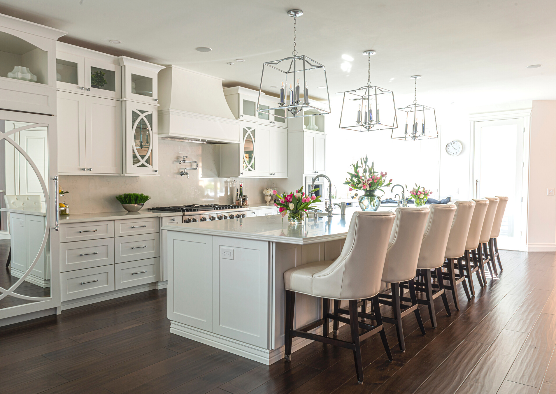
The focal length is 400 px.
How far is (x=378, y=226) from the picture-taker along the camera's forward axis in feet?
7.82

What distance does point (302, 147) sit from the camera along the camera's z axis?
661 cm

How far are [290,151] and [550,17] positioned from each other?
4.01 meters

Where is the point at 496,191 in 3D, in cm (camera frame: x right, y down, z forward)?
(414, -10, 758)

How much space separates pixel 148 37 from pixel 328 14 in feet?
6.02

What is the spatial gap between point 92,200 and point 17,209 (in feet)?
3.99

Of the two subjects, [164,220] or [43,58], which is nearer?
[43,58]

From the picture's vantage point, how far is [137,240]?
4.36 meters

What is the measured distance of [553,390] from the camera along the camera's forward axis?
2.34 meters

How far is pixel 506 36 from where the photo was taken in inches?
155

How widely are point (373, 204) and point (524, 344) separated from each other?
5.98 ft

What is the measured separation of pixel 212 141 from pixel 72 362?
3.44m

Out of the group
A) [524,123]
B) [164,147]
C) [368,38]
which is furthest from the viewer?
[524,123]

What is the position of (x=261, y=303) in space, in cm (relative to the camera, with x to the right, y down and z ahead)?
(-11, 72, 268)

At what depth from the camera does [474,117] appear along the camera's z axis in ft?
25.2

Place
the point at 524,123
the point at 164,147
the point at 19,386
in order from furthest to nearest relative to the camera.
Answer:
the point at 524,123 > the point at 164,147 > the point at 19,386

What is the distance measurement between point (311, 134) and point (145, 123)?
9.88 ft

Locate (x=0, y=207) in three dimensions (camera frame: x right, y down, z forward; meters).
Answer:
(-2.25, 0.08, 3.23)

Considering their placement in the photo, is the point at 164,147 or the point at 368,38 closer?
the point at 368,38

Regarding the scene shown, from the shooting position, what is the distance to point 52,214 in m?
3.61

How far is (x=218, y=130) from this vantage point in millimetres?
5375

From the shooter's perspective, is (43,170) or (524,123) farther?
(524,123)

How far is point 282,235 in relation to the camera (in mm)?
2582
